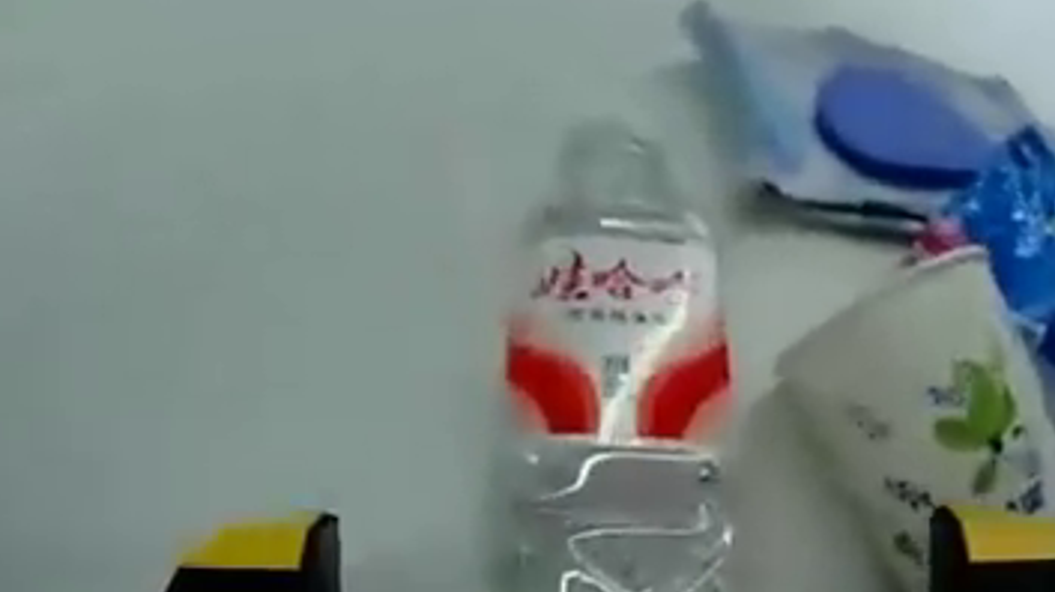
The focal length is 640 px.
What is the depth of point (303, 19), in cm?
25.4
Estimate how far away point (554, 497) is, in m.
0.11
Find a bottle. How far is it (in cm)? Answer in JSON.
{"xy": [608, 512], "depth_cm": 10.5}
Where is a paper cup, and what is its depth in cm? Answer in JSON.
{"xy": [916, 393], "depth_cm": 13.3}
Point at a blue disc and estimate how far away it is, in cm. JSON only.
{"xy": [889, 124], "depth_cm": 26.8}
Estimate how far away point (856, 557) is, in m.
0.16
